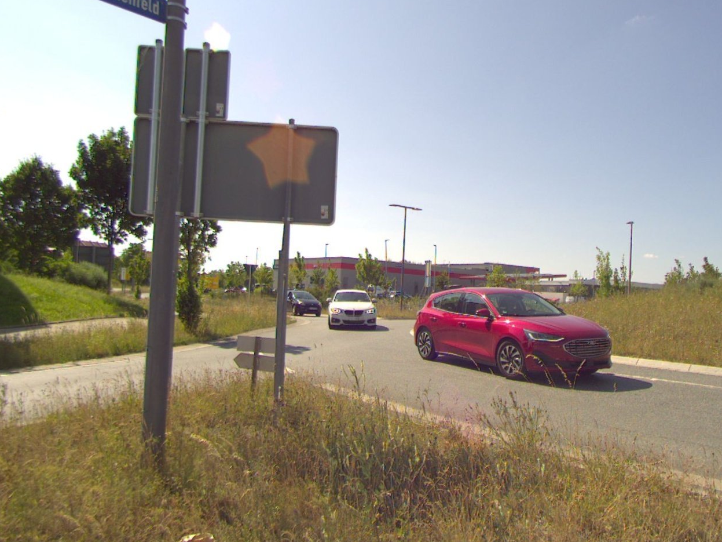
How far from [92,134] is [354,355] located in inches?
841

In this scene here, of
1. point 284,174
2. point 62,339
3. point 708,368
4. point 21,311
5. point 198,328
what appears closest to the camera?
point 284,174

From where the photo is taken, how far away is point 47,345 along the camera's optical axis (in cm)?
1151

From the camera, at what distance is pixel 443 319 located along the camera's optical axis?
10800 millimetres

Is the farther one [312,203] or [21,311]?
[21,311]

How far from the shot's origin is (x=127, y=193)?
5.39m

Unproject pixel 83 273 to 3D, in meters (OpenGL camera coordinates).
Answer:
(-17.33, -0.18, -36.60)

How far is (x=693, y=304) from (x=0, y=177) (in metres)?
45.8

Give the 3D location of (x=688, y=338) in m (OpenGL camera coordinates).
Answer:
(6.71, -1.32, -11.32)

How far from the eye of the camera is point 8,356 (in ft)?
33.9

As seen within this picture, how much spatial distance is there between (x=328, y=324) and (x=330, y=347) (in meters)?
7.63

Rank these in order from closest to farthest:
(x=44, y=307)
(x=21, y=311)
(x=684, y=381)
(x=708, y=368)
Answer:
(x=684, y=381)
(x=708, y=368)
(x=21, y=311)
(x=44, y=307)

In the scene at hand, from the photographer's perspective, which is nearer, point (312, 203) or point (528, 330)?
point (312, 203)

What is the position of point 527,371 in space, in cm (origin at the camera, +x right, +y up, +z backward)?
(278, -161, -935)

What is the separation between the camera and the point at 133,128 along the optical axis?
5.38m

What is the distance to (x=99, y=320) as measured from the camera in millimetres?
11898

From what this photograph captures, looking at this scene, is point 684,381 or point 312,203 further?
point 684,381

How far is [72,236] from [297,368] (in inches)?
1685

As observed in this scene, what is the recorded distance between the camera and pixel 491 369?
31.0 feet

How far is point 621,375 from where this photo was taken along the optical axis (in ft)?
29.6

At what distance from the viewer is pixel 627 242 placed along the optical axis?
134 feet

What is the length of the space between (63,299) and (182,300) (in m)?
6.21

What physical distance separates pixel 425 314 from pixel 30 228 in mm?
42480
